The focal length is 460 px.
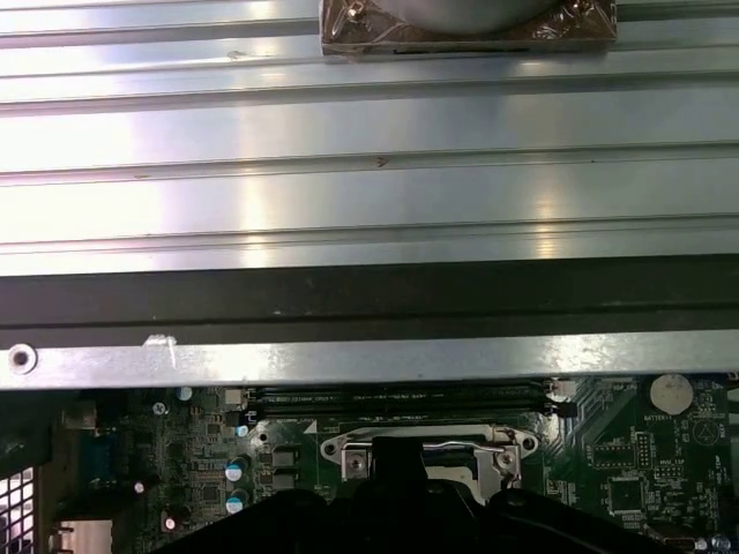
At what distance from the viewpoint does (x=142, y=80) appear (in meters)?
0.26

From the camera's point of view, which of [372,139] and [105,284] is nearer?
[105,284]

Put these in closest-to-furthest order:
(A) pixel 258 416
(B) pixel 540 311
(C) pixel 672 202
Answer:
(B) pixel 540 311, (A) pixel 258 416, (C) pixel 672 202

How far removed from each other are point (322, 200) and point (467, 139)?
0.286ft

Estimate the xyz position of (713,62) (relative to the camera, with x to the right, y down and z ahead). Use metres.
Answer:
(0.194, -0.123, 0.254)

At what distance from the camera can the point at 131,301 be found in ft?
0.24

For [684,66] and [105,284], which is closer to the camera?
[105,284]

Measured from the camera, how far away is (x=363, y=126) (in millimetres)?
256

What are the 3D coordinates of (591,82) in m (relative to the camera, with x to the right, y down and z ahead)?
(0.126, -0.112, 0.254)

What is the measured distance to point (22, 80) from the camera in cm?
25.8

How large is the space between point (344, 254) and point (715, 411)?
0.649 feet

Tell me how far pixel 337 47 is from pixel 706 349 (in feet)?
0.77

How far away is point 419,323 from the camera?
2.84 inches

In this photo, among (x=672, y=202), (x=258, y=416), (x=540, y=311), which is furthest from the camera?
(x=672, y=202)

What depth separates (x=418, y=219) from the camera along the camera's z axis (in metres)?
0.26

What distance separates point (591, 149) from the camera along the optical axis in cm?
25.3

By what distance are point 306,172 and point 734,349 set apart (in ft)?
0.72

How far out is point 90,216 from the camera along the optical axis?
0.836 feet

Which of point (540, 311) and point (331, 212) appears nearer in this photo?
point (540, 311)

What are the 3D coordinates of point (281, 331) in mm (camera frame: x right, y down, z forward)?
(-13, 8, 72)

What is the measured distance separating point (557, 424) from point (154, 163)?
25.2 centimetres

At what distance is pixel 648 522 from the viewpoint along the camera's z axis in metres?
0.21

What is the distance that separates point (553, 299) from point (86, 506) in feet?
0.73
